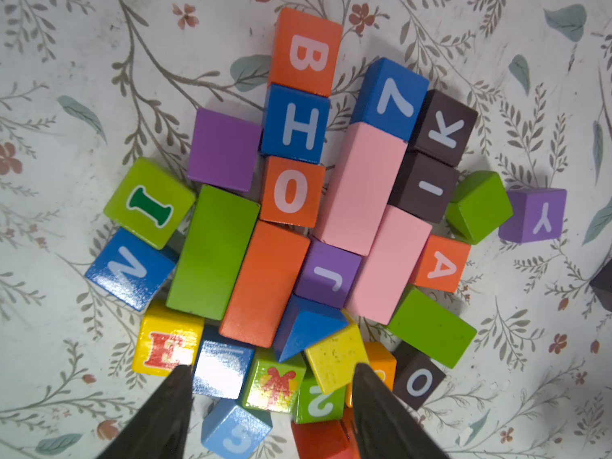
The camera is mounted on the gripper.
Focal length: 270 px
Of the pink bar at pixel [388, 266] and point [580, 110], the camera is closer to the pink bar at pixel [388, 266].
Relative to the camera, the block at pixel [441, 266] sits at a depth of 17 cm.
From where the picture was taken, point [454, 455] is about 23 cm away.
